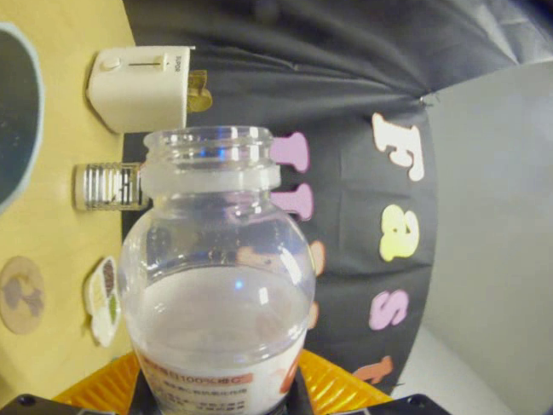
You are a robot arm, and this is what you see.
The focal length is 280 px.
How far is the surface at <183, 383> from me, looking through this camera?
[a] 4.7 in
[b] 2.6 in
b
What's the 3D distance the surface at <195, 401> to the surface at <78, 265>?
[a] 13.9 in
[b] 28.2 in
a
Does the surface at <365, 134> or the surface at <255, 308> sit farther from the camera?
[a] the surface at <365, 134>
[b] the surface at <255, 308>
a
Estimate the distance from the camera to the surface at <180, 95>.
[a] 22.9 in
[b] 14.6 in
b
